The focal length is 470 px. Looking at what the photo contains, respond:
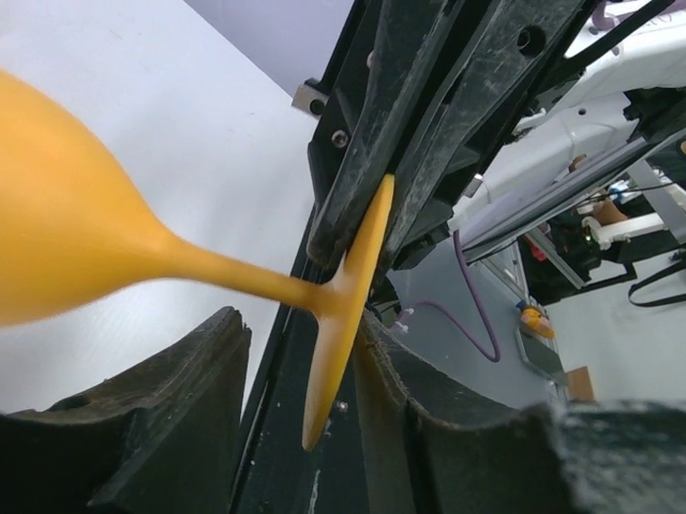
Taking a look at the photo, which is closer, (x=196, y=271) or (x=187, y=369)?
(x=187, y=369)

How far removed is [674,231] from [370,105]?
0.816 meters

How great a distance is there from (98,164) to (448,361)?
587 millimetres

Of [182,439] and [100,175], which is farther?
[100,175]

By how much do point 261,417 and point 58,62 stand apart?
0.385m

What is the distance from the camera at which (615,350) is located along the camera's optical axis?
242.4cm

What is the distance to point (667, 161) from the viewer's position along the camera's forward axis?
798 mm

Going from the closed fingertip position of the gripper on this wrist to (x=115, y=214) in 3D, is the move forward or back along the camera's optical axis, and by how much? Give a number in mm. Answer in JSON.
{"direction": "back", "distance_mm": 23}

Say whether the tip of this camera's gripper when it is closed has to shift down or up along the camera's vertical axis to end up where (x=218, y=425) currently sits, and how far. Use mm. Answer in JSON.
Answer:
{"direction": "down", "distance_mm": 19}

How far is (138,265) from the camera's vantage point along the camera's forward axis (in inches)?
5.15

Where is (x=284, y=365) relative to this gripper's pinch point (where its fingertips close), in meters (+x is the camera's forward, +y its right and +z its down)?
(0.288, -0.041, 0.085)

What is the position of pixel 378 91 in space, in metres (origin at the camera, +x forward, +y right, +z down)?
(0.125, 0.009, -0.044)

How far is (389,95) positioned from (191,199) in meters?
0.375

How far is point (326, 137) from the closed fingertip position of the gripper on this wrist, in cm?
7.0

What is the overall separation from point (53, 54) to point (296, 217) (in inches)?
11.93

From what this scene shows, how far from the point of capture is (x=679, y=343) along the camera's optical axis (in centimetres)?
223.4

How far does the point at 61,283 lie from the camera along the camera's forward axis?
123 mm

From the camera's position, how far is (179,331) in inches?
14.83

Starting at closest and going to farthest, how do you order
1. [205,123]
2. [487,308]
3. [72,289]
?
1. [72,289]
2. [205,123]
3. [487,308]

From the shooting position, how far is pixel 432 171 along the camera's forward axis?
0.131m

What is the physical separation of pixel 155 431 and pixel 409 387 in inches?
1.70

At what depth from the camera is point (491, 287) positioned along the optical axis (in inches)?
34.99

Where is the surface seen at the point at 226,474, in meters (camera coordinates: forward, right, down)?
(0.111, -0.028, 0.053)

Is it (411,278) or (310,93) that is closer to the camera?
(310,93)

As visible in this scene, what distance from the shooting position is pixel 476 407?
73 mm

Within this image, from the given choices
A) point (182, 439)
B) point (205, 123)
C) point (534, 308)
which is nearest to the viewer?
point (182, 439)

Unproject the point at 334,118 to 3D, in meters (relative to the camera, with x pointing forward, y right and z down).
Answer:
(0.174, -0.003, -0.052)
